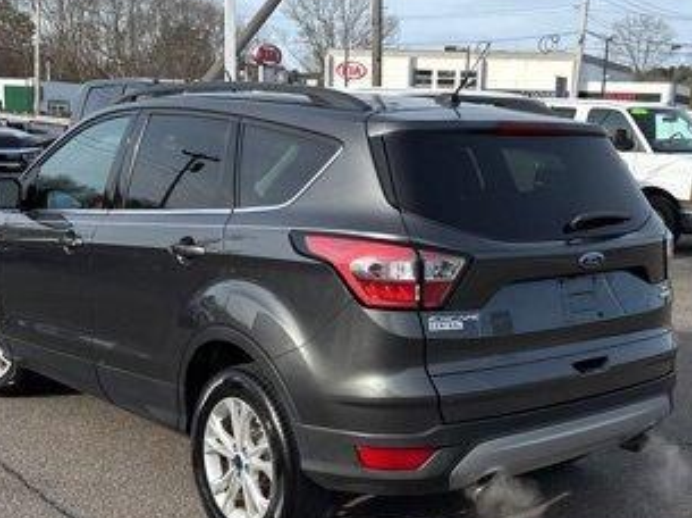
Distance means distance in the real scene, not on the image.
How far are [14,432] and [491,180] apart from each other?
3.12m

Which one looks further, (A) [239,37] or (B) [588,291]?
(A) [239,37]

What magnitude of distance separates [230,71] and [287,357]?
771 inches

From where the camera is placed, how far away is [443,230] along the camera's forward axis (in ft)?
12.2

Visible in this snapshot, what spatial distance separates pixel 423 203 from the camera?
3777 mm

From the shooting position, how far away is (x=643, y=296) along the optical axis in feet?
14.3

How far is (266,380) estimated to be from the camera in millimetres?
3960

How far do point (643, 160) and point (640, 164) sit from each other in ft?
0.25

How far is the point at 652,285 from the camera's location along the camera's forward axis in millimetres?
4443

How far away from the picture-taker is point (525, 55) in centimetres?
7316

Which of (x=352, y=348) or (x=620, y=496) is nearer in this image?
(x=352, y=348)

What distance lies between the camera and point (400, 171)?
3829 mm

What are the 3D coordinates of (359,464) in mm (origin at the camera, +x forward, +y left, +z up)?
(3687, -48, -725)

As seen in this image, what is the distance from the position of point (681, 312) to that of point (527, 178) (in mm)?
6074

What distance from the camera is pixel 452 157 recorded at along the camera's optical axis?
3.96m

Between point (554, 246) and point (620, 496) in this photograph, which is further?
point (620, 496)

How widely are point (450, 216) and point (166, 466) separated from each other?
7.10 ft

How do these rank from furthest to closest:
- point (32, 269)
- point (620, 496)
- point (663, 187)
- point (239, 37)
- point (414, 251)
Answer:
1. point (239, 37)
2. point (663, 187)
3. point (32, 269)
4. point (620, 496)
5. point (414, 251)

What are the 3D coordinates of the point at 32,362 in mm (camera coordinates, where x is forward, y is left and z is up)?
(5714, 1648, -552)

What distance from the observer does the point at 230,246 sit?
4.20 m

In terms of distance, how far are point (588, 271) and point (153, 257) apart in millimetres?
1874

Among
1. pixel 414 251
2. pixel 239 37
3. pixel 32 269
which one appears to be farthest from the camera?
pixel 239 37

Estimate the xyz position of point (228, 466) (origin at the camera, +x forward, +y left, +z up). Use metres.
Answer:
(4.25, 0.47, -0.84)
